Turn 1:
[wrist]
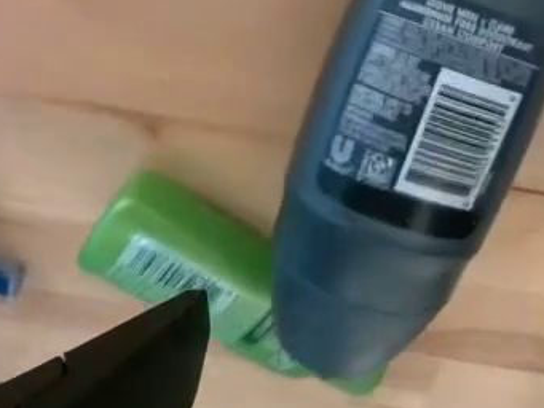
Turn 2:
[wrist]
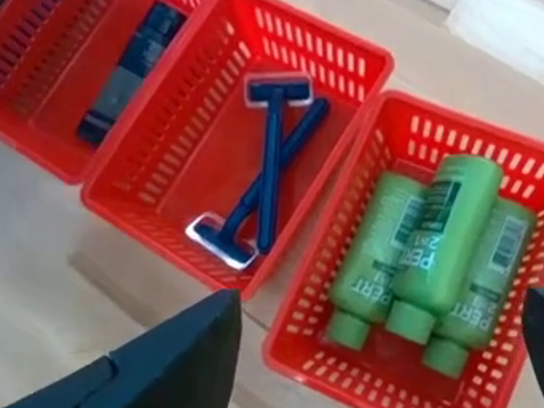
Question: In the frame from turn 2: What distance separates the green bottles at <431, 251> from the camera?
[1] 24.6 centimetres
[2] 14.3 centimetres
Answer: 1

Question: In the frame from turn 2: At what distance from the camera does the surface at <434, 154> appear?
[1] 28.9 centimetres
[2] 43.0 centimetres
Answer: 1

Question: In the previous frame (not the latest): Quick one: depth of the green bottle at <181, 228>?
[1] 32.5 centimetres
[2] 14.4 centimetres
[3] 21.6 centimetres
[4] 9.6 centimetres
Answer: 2

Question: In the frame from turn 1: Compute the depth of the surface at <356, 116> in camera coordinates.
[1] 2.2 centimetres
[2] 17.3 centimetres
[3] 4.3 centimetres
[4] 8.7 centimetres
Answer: 4

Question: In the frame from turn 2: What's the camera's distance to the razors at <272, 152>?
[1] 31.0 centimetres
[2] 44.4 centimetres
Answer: 1

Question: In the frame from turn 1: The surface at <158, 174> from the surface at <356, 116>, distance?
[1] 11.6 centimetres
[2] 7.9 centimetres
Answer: 2

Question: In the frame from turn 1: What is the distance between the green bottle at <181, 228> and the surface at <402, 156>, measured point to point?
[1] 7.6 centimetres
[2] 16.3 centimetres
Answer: 1

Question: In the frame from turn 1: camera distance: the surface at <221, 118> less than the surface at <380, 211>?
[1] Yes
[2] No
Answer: 2

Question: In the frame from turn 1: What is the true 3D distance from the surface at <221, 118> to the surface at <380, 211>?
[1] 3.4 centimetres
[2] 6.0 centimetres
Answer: 2

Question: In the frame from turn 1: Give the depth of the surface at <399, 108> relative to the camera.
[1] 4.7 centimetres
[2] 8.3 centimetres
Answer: 2

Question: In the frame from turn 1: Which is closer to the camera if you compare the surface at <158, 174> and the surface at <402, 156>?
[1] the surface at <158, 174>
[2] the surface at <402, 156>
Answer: 2

